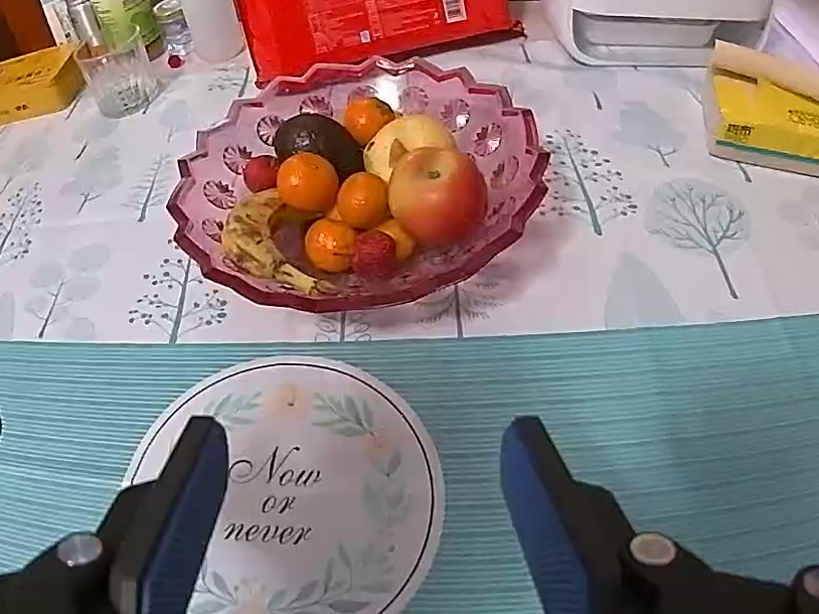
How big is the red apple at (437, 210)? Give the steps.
Real span ≈ 6.8 cm
Endpoints: (434, 147), (440, 247)
Apparent span = √((440 − 434)² + (247 − 147)²) = 100 px
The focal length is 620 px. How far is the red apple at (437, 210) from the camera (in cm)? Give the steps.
Depth = focal length × real span / apparent span = 620 × 6.8 / 100 = 42.2 cm
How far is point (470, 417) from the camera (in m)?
0.37
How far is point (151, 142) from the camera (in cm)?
61.6
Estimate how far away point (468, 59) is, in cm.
63.4
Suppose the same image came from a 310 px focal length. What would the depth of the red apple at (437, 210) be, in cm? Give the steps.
Depth = focal length × real span / apparent span = 310 × 6.8 / 100 = 21.1 cm
